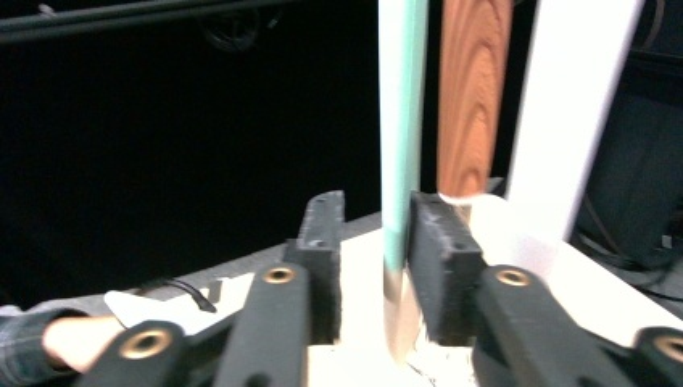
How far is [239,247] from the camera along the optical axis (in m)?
1.28

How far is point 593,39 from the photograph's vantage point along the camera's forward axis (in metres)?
0.08

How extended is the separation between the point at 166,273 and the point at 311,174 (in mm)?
625

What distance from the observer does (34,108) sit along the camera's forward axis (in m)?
0.87

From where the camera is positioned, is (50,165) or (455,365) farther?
(50,165)

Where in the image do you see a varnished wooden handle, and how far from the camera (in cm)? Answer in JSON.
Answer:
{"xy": [474, 97], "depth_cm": 9.5}

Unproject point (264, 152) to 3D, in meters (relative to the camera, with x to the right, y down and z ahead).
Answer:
(-0.243, -0.131, 1.122)

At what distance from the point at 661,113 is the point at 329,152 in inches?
39.52

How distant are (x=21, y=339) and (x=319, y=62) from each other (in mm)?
909

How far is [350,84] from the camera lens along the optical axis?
109.9 cm

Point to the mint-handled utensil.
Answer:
(400, 153)

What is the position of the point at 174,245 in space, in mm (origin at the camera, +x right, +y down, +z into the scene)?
(-569, 180, 1194)

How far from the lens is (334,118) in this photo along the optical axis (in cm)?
114.0

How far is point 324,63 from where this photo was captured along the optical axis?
104.0 centimetres

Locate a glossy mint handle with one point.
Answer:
(400, 121)

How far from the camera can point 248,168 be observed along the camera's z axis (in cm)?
113.2

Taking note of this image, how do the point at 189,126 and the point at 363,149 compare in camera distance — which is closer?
the point at 189,126

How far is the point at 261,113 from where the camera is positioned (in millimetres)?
1056

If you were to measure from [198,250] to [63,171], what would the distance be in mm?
461

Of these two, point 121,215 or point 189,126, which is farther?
point 121,215
